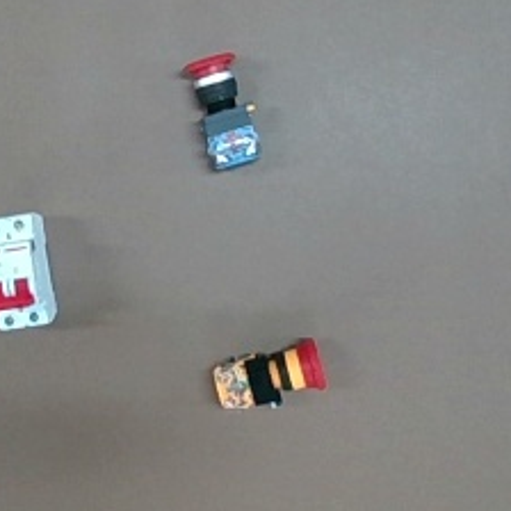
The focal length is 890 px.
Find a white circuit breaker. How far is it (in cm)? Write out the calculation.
Location: (19, 297)
Endpoints: (7, 218), (23, 326)
Apparent span = √((23 - 7)² + (326 - 218)²) = 109 px
Real span ≈ 7.5 cm
Distance from the camera = focal length × real span / apparent span = 890 × 7.5 / 109 = 61.2 cm
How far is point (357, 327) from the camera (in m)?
0.653
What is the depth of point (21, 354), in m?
0.658
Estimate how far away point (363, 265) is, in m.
0.649
